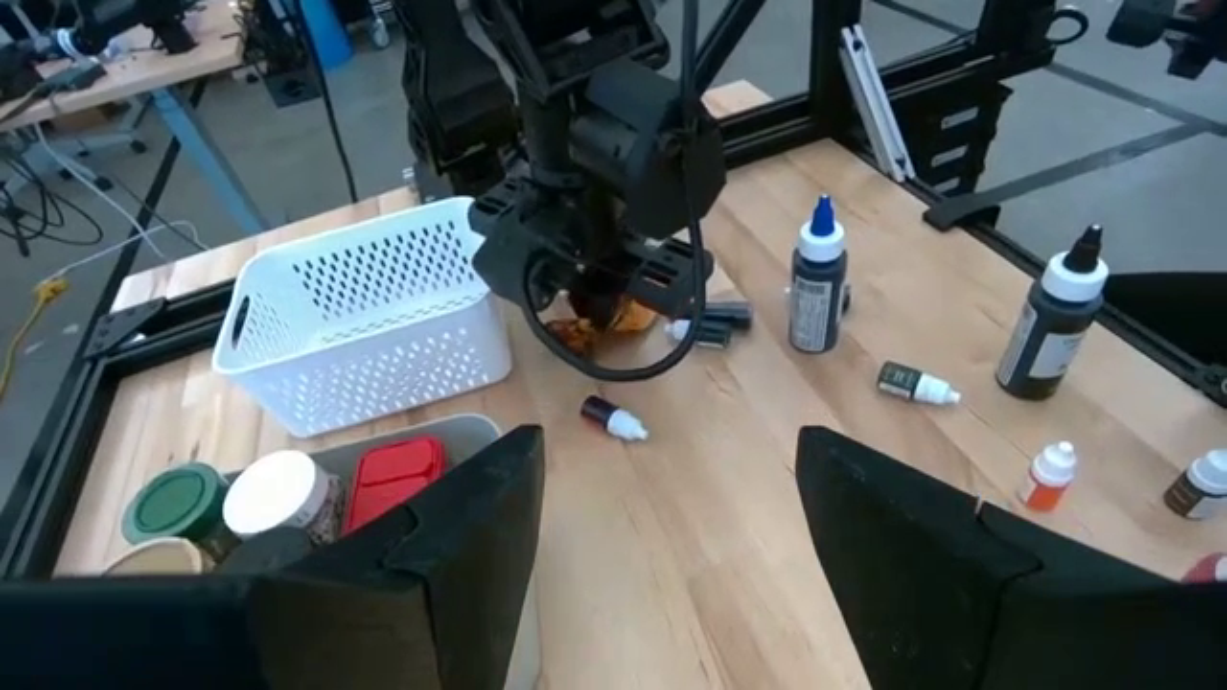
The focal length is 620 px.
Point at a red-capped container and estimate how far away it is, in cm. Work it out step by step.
Position in the image: (403, 466)
Opposite edges: (349, 499), (442, 442)
Size in pixels = sqrt((442 - 349)**2 + (499 - 442)**2) = 109 px
True size ~ 5.3 cm
Depth = focal length * true size / size in pixels = 620 * 5.3 / 109 = 30.1 cm
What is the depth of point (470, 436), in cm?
35.3
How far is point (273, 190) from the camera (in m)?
2.636
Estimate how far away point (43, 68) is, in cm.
152.1
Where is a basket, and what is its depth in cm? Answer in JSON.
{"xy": [338, 351], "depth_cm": 40.3}
